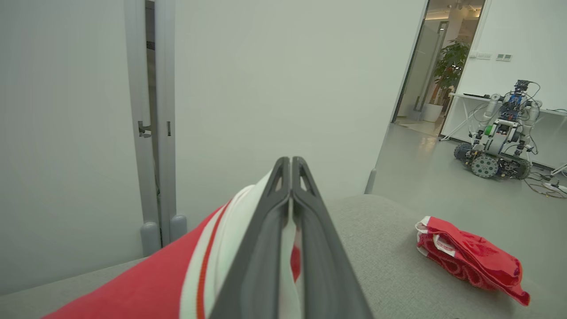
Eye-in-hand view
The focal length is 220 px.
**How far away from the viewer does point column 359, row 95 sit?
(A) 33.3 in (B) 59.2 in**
A

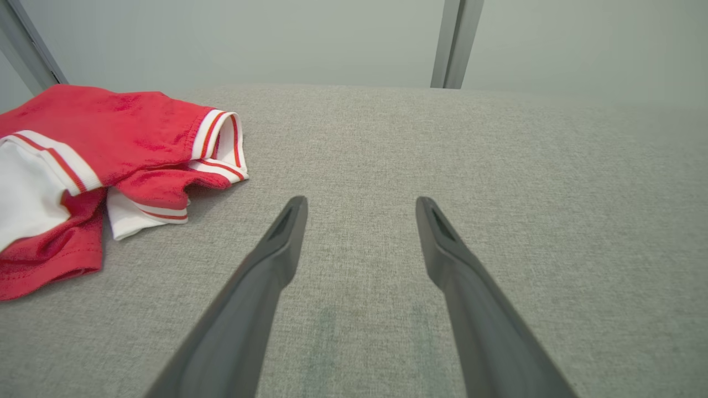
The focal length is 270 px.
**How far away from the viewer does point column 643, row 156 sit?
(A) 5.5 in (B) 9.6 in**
B

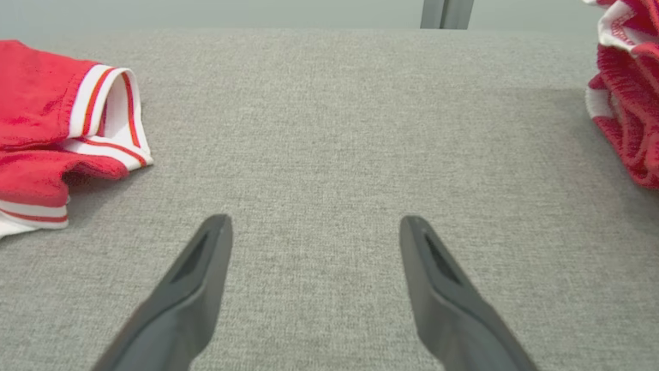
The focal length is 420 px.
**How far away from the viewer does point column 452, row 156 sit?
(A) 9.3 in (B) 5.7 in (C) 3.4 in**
A

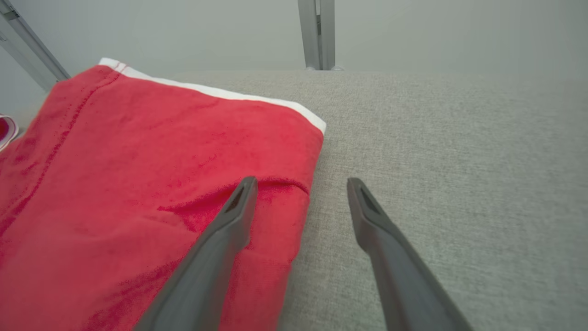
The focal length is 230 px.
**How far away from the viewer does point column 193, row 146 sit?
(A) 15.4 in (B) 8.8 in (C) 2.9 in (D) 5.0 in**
D

